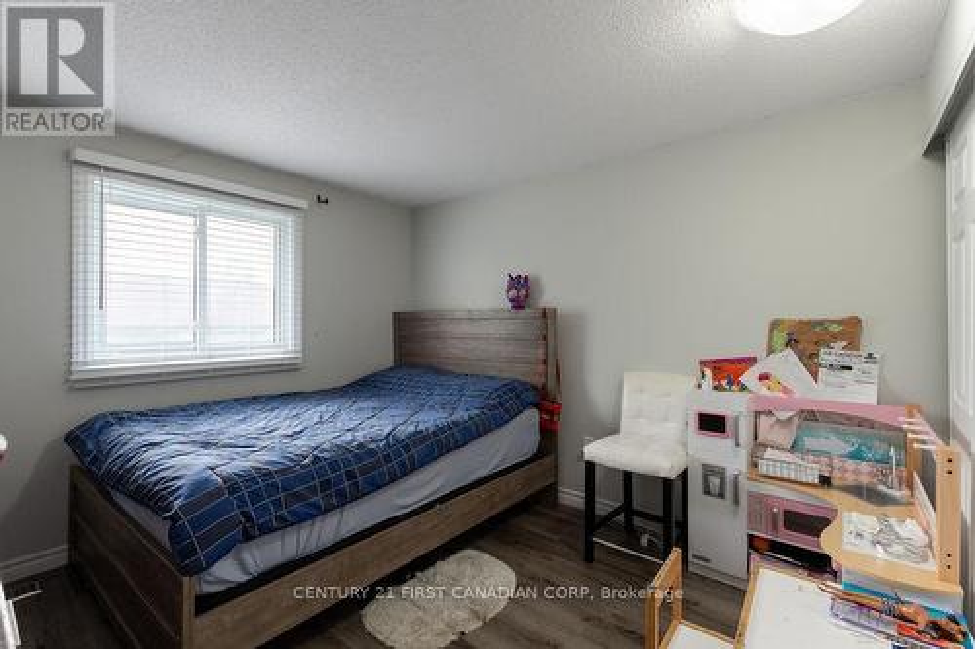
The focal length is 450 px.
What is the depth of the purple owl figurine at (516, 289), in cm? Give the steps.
Opposite edges: (518, 273), (518, 310)
Real size ≈ 27.5 cm
Size in pixels = 310 − 273 = 37 px
Depth = focal length × real size ÷ size in pixels = 450 × 27.5 ÷ 37 = 334.5 cm
